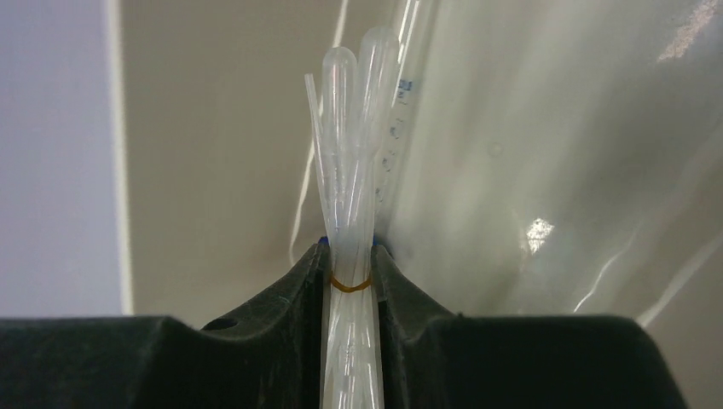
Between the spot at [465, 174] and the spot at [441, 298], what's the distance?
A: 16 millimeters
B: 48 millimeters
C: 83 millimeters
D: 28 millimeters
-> C
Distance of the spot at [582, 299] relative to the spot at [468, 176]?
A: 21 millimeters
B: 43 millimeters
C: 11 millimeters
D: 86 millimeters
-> D
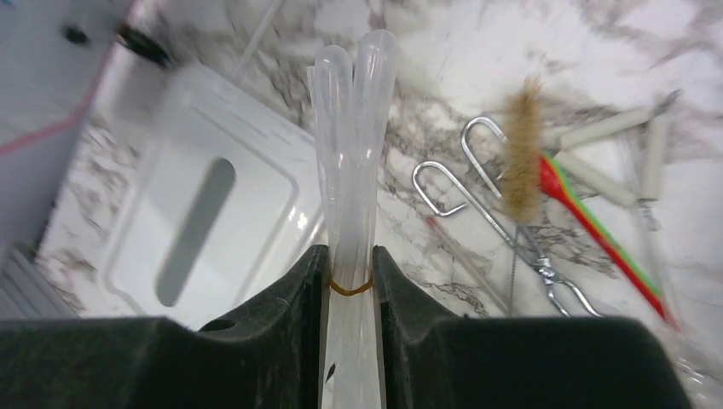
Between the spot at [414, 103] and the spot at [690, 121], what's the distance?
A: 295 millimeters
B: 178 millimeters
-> B
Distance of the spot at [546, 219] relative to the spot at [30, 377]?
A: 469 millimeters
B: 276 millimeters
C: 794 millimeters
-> B
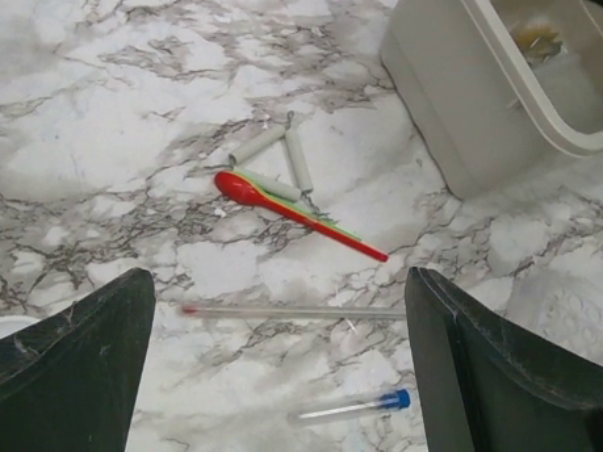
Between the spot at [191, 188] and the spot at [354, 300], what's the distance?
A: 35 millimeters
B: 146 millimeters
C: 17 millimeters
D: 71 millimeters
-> B
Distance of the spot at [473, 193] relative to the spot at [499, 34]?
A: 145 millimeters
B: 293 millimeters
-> A
